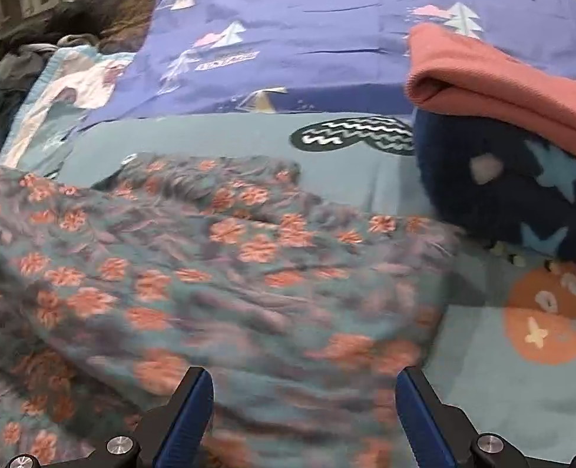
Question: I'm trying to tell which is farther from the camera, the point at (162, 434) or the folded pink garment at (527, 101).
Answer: the folded pink garment at (527, 101)

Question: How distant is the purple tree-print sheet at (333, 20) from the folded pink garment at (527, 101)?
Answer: 72.4cm

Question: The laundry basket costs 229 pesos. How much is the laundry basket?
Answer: 229 pesos

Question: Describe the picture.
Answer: Two dark gripper fingers are over a floral cloth on a teal printed surface, with folded coral and navy fabrics to the right and a purple tree-print cloth behind.

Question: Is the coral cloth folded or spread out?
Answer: The coral cloth is folded.

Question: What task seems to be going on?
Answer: Handling or folding laundry

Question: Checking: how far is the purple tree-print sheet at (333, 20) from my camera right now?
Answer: 75.0cm

